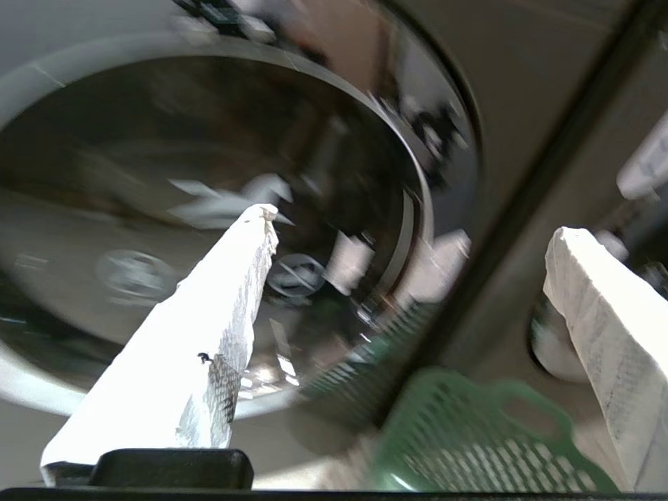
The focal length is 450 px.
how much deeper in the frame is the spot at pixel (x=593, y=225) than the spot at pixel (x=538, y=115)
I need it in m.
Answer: 0.097m
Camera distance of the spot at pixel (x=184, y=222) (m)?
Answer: 0.399m
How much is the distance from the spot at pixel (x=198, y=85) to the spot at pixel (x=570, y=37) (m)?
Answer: 0.306m
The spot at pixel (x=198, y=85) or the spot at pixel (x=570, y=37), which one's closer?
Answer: the spot at pixel (x=198, y=85)
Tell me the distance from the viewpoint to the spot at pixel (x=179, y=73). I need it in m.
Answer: 0.313m
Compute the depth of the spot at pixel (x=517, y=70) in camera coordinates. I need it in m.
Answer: 0.380m
